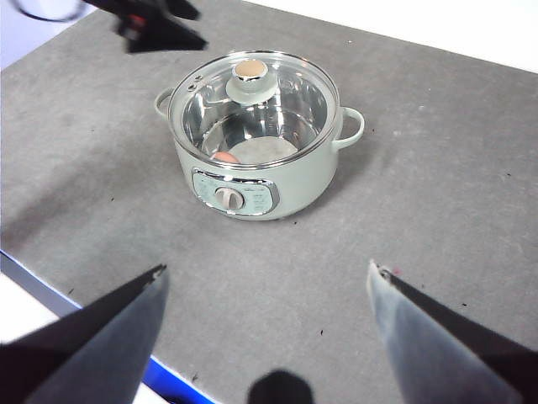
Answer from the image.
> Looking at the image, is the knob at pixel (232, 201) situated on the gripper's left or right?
Left
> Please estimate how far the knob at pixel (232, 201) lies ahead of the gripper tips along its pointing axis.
350 mm
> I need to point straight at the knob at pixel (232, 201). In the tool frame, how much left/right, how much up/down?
56 mm to the left / 109 mm down
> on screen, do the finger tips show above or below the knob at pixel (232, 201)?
Below
